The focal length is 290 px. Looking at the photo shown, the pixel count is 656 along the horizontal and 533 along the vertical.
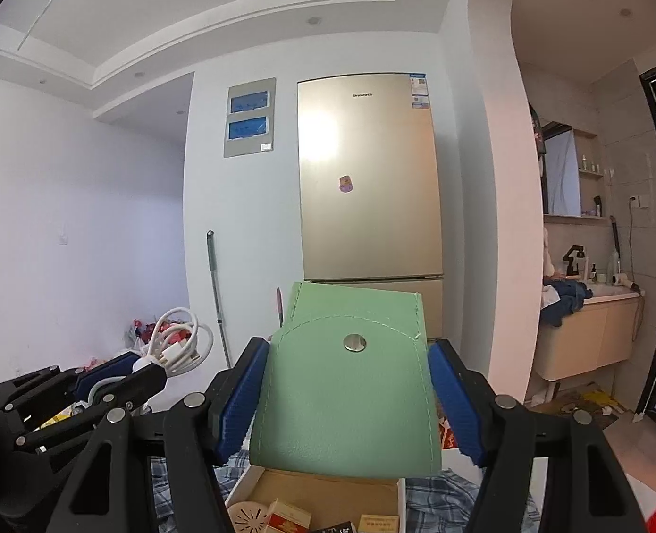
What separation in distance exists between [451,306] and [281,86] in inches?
65.16

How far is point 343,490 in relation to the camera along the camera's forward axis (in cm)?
35.3

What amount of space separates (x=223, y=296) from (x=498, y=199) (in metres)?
1.57

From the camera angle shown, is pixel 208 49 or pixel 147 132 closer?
pixel 208 49

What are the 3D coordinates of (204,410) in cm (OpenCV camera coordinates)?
(-3.6, 4.1, 7.0)

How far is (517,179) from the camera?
0.98 metres

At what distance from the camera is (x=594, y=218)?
48.35 inches

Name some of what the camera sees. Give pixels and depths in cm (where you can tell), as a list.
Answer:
- red-and-cream pack (285,531)
- round beige perforated disc (248,520)
- blue-and-yellow pack (378,532)
- green pouch (348,391): 10.3 cm

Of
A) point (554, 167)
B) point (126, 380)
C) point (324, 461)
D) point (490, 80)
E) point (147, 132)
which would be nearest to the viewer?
point (324, 461)

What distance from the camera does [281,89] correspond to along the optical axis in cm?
152.2

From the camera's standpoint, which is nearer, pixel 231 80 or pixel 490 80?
pixel 490 80

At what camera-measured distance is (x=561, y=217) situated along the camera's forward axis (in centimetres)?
129.0

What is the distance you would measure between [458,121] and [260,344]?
65.20 inches

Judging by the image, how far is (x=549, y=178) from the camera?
1.37 meters

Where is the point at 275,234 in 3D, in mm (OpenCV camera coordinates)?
(-295, -180, 1614)

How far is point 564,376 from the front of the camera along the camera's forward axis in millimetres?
1023

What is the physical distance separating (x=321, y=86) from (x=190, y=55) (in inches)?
51.54

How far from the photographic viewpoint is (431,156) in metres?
0.97
